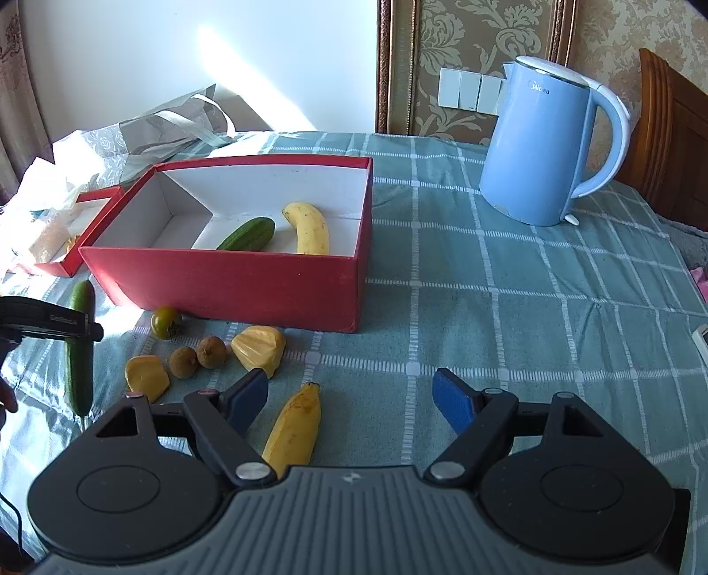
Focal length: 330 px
1. If you measured from the camera, would the loose banana near (294, 427) or the point at (294, 385) be closer? Use a full sentence.
Of the loose banana near (294, 427) and the point at (294, 385), the one in front from the camera's view is the loose banana near (294, 427).
2. If you measured from the camera, would the point at (277, 121) or the point at (375, 124) be closer? Use a full sentence.
Of the point at (277, 121) and the point at (375, 124), the one in front from the camera's view is the point at (375, 124).
3. If you measured from the camera, would the point at (370, 61) or the point at (398, 543) be closer? Use a full sentence.
Of the point at (370, 61) and the point at (398, 543), the one in front from the camera's view is the point at (398, 543).
